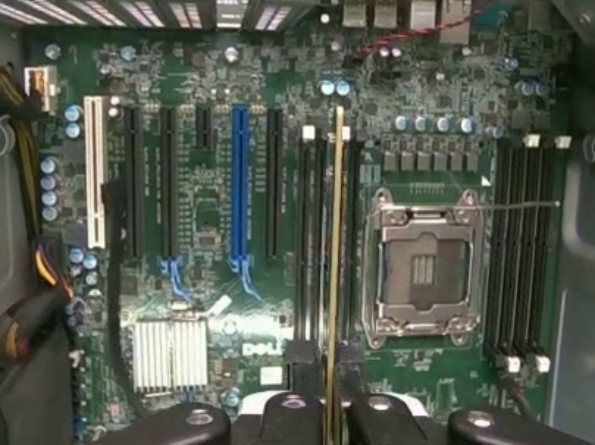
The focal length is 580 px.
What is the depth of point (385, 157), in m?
0.353
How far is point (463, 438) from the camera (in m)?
0.098
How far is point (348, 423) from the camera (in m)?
0.110
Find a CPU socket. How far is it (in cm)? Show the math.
Position in the image: (423, 248)
Endpoints: (422, 206), (422, 335)
Size in the image = 335 - 206 = 129 px
Actual size: about 8.4 cm
Depth = focal length * actual size / size in the image = 580 * 8.4 / 129 = 37.8 cm
